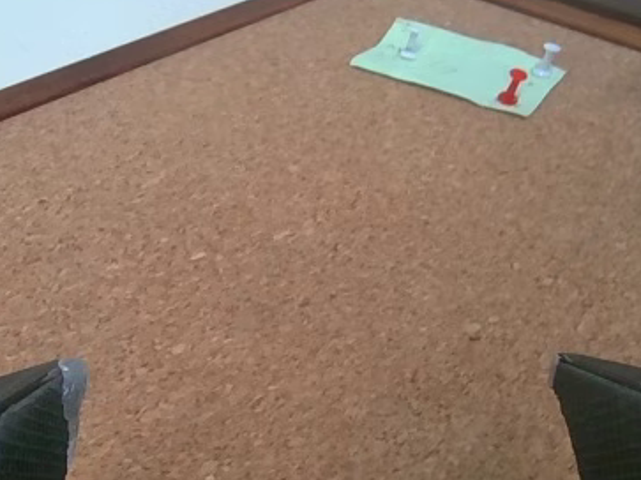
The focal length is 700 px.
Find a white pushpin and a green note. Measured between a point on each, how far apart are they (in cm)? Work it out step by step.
White pushpin: pixel (544, 69), depth ≈ 27.8 cm
Green note: pixel (454, 64), depth ≈ 28.3 cm
Gap across the image ≈ 3.5 cm
Depth gap = 28.3 - 27.8 = 0.5 cm
Distance = √(gap across the image² + depth gap²) = √(3.5² + 0.5²) = 3.5 cm
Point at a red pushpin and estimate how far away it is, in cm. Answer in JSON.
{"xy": [509, 96], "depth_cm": 26.1}
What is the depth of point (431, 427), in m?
0.155
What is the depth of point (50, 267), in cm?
19.2
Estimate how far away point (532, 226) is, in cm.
20.7
